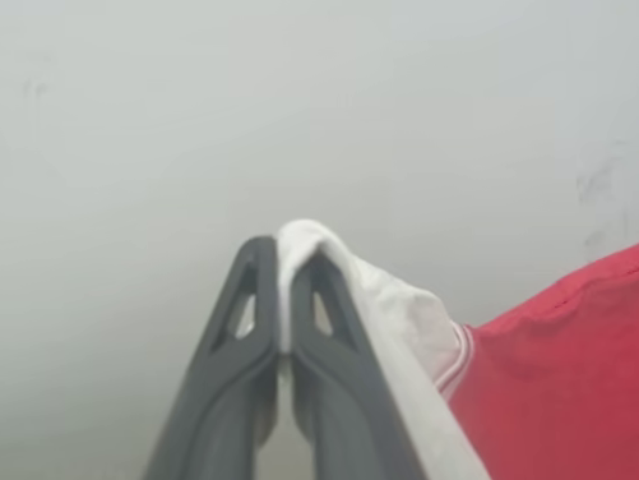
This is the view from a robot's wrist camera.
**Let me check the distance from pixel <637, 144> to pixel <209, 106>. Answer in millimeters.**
600 mm.

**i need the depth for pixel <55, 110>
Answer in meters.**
0.584 m.

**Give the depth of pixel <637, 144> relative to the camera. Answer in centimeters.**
86.7 cm.

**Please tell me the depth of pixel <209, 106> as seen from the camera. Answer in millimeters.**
635 mm.

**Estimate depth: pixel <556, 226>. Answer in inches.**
34.1 in.

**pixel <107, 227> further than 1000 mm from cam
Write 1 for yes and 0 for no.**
0

